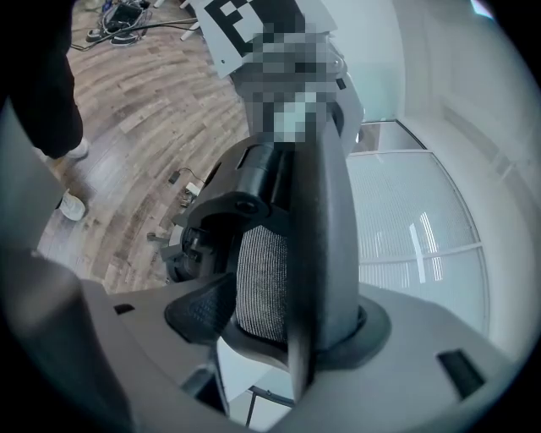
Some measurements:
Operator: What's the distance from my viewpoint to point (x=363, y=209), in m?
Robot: It's 0.892 metres away.
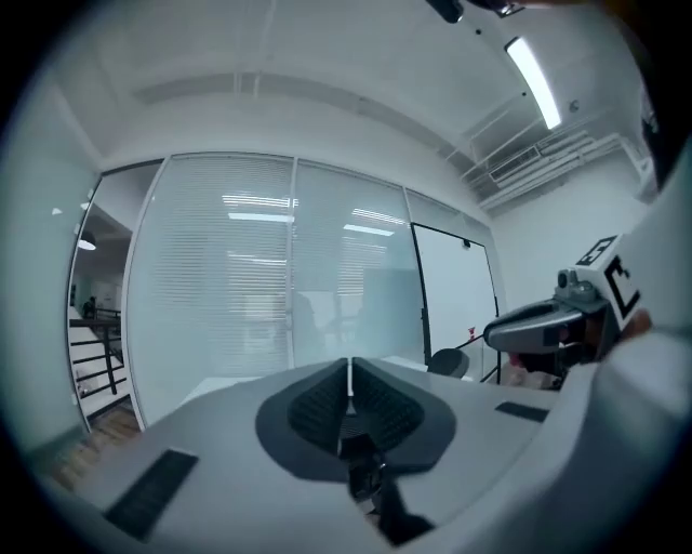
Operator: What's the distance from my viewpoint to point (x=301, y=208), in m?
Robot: It's 1.061 metres away.
